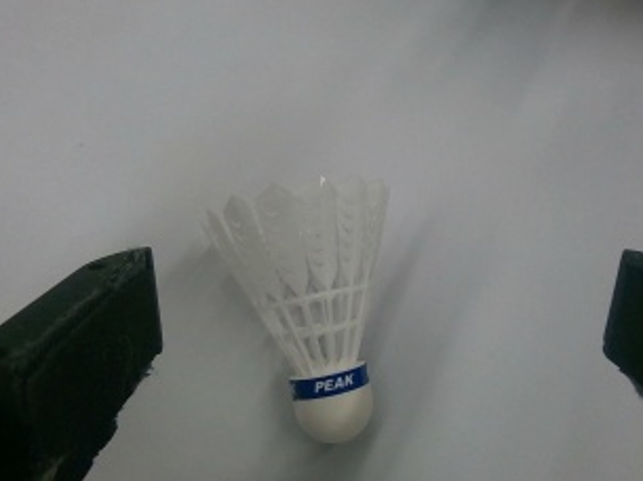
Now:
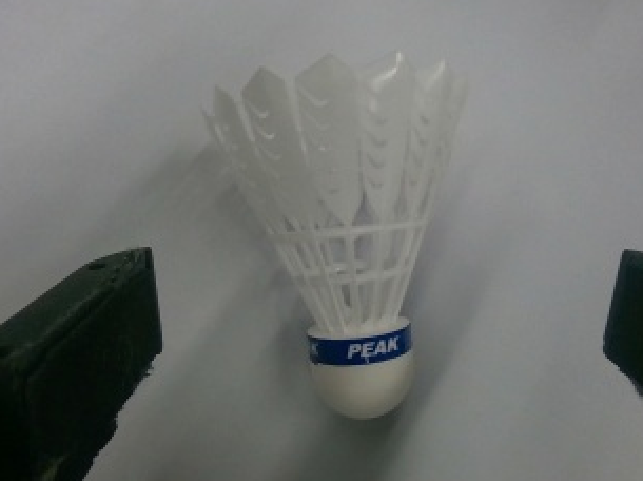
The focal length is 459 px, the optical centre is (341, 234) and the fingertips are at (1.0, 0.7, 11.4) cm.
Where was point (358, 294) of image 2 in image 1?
[319, 344]
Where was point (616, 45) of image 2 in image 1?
[535, 128]
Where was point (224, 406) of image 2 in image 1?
[229, 443]
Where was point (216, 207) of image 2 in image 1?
[219, 291]
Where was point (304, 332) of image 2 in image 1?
[287, 379]
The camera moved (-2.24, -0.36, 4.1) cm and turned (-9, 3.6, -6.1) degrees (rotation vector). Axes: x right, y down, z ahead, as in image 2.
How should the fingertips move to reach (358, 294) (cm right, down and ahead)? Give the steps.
Match in image 1: (319, 344)
Lens distortion: small
Corrected for the turn = (319, 344) rotated by (9, -3.6, 6.1) degrees = (283, 266)
Parallax in x = 283 - 358 = -75 px
Pixels from centre = 283 - 341 = -58 px
Depth = (focal length × move right - pixels from centre × move ahead) / parallax = (459 × (-2.24) - (-58) × 4.1) / (-75) = (-1028.16 - (-237.8)) / (-75) = -790.36 / (-75) = 10.5 cm
Right of the camera = (x - centre x) × depth / focal length = (358 - 341) × 10.5 / 459 = 0.4 cm
Down from the camera = (y - centre y) × depth / focal length = (294 - 234) × 10.5 / 459 = 1.4 cm
Offset = (right, down, depth) - fingertips = (0.4, 1.4, 10.5) - (1.0, 0.7, 11.4) = (-0.6, 0.7, -0.9) cm
Is that point where the fingertips would close? yes
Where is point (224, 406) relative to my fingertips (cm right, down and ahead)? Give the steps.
Match in image 1: (229, 443)
Lens distortion: small
Corrected for the turn = (229, 443) rotated by (9, -3.6, 6.1) degrees = (188, 350)
Parallax in y = 350 - 406 = -56 px
Pixels from centre = 350 - 234 = 116 px
Depth = (focal length × move down - pixels from centre × move ahead) / parallax = (459 × (-0.36) - 116 × 4.1) / (-56) = (-165.24 - 475.6) / (-56) = -640.84 / (-56) = 11.4 cm
Right of the camera = (x - centre x) × depth / focal length = (224 - 341) × 11.4 / 459 = -2.9 cm
Down from the camera = (y - centre y) × depth / focal length = (406 - 234) × 11.4 / 459 = 4.3 cm
Offset = (right, down, depth) - fingertips = (-2.9, 4.3, 11.4) - (1.0, 0.7, 11.4) = (-3.9, 3.6, 0.0) cm
Is that point where the fingertips would close? no
